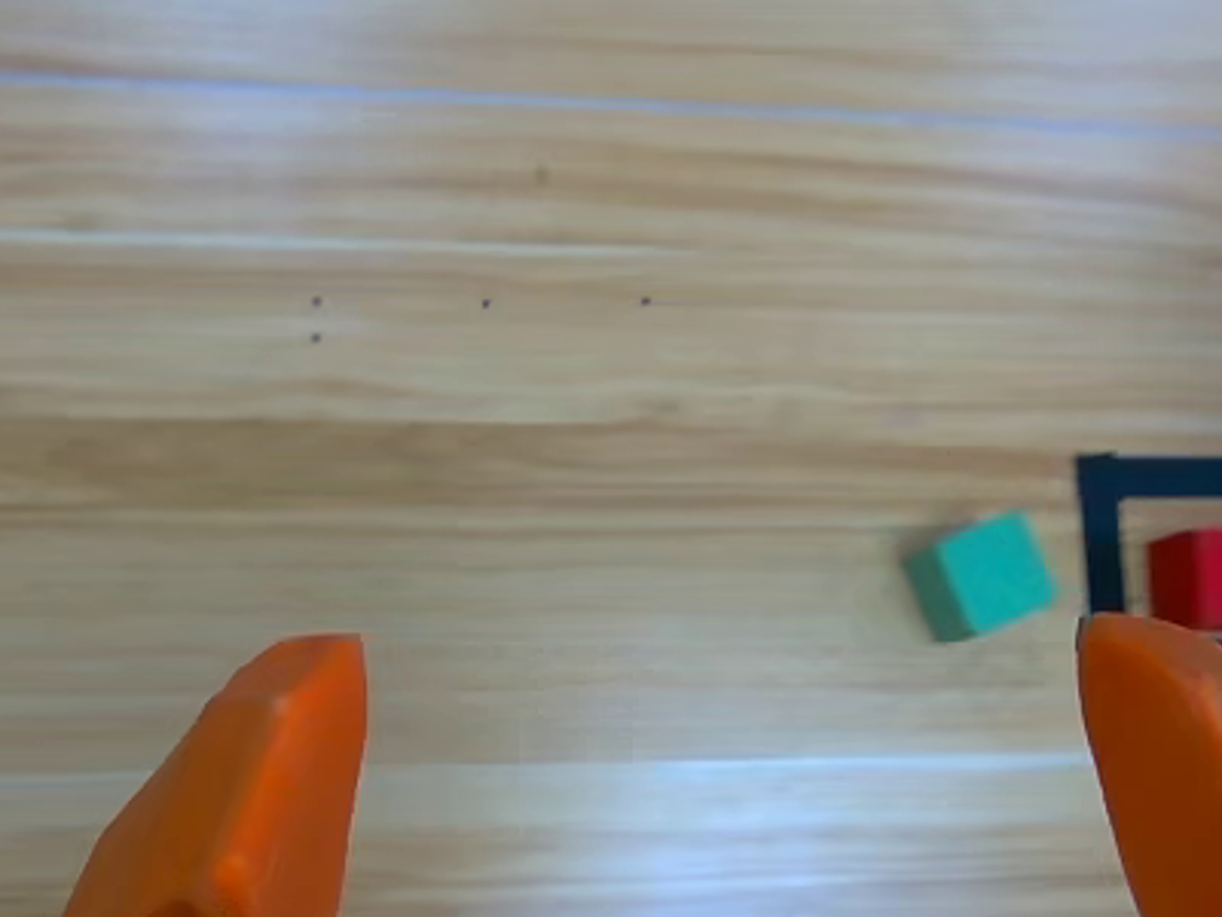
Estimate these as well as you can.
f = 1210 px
Measured across, the green cube comes to 2 inches.
The green cube is at a depth of 19 inches.
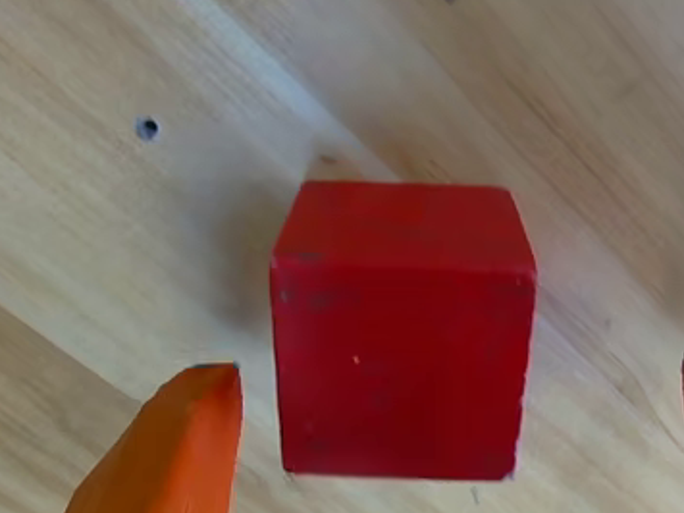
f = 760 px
The red cube is at a depth of 5 inches.
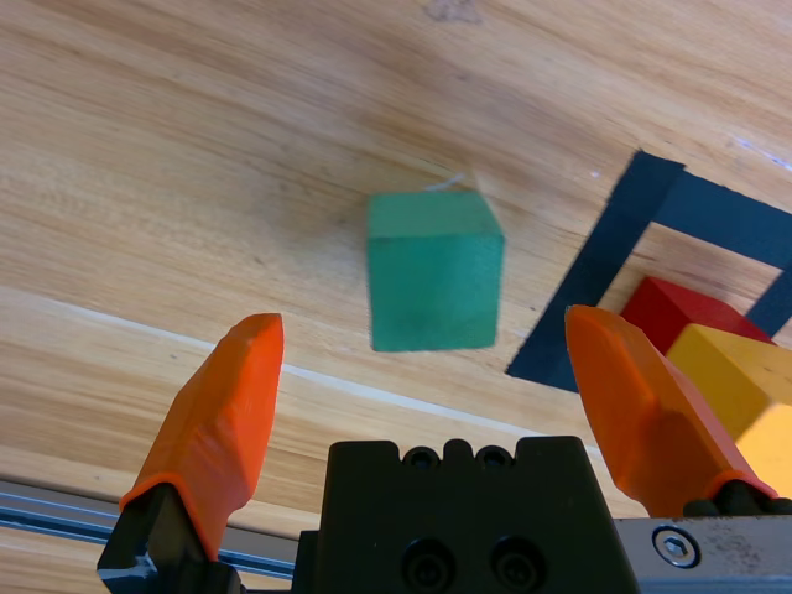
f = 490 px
The green cube is at a depth of 6 inches.
